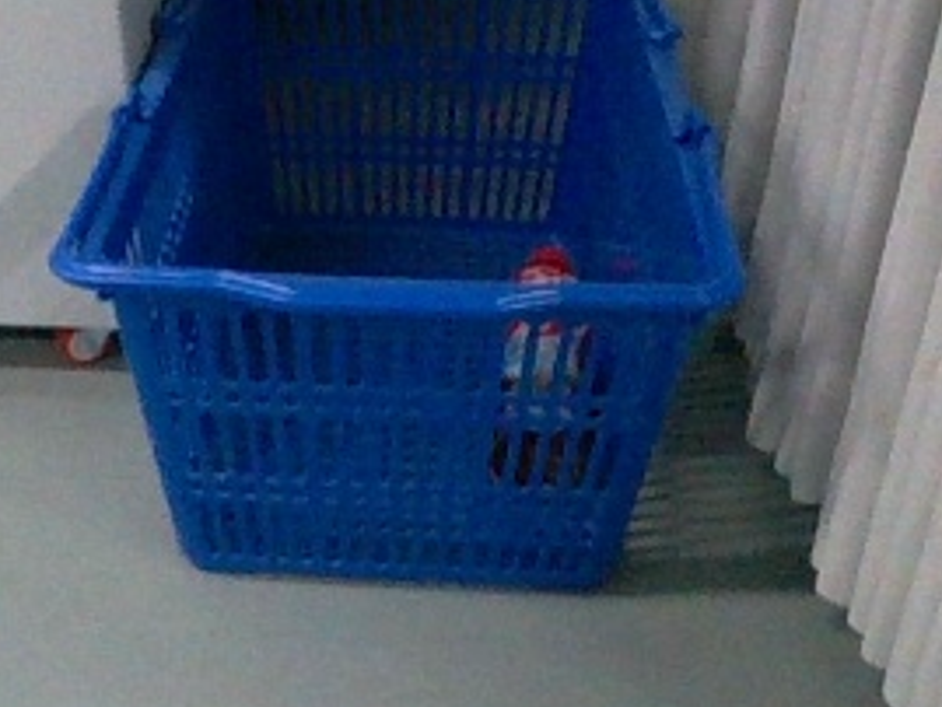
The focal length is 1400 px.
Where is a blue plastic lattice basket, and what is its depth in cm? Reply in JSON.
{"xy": [372, 113], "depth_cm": 103.2}
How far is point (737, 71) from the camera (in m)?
0.895
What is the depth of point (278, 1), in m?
0.990
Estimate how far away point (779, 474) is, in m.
0.861
